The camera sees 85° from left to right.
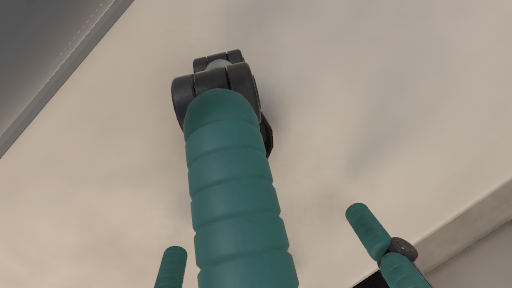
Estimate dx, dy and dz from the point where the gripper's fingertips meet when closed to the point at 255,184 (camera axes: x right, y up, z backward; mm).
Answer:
(1, 21, 127)

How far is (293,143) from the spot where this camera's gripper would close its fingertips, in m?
0.04

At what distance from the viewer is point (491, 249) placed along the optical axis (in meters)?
1.34

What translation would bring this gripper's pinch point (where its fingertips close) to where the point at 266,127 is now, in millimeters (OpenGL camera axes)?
(7, 38, 0)

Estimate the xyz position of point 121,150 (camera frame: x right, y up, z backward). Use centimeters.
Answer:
(-8.6, -0.4, -17.8)

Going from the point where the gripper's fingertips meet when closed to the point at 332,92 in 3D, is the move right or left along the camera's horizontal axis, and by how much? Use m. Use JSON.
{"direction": "right", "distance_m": 0.049}

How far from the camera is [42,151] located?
0.17m

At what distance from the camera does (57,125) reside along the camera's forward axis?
167mm

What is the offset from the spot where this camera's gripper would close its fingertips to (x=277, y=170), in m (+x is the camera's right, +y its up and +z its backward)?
(0.016, 0.009, -0.022)

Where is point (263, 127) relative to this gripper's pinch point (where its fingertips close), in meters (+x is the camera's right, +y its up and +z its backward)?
(0.005, 0.038, -0.001)

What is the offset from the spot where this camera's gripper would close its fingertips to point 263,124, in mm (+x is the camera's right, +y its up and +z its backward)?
(5, 40, 0)

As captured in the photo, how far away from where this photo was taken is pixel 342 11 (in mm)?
158

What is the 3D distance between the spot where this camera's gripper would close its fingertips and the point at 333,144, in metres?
0.06

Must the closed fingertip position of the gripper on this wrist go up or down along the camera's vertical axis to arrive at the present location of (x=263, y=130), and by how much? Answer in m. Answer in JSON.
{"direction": "up", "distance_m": 0.036}

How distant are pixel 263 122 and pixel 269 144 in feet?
0.05

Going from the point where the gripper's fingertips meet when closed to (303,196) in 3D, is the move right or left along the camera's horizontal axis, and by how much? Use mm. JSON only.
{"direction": "right", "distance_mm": 36}

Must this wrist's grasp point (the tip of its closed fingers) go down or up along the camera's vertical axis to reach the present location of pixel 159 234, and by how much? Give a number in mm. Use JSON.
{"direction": "down", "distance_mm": 40}

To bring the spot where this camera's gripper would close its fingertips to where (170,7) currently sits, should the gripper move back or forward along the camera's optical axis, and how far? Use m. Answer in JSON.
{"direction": "back", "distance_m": 0.026}
